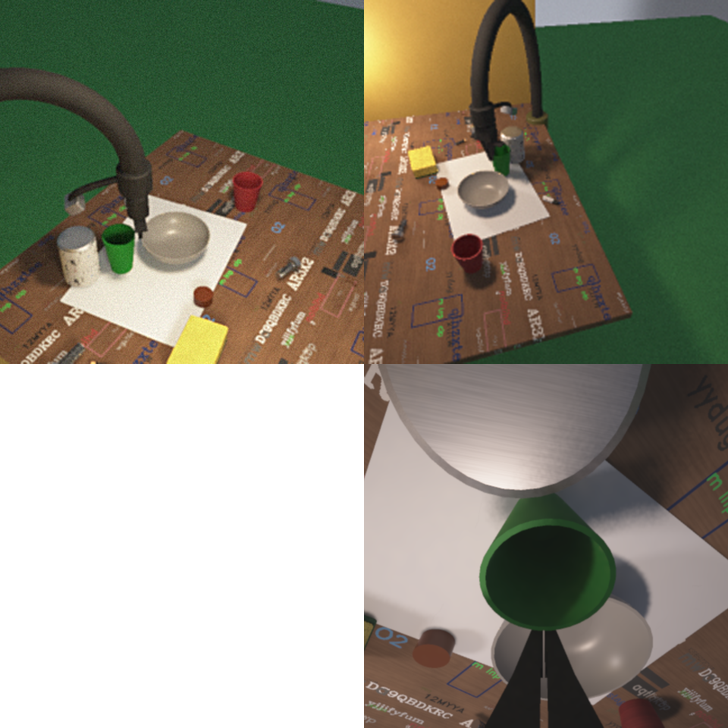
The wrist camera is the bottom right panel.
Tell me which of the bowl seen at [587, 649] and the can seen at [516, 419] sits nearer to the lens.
the can

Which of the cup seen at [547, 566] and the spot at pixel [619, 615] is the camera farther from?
the spot at pixel [619, 615]

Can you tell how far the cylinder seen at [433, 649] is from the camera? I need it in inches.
9.2 in

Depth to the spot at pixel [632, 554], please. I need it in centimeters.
21.7 cm

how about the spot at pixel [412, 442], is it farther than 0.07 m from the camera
yep

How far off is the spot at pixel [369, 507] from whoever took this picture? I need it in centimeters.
18.0 cm

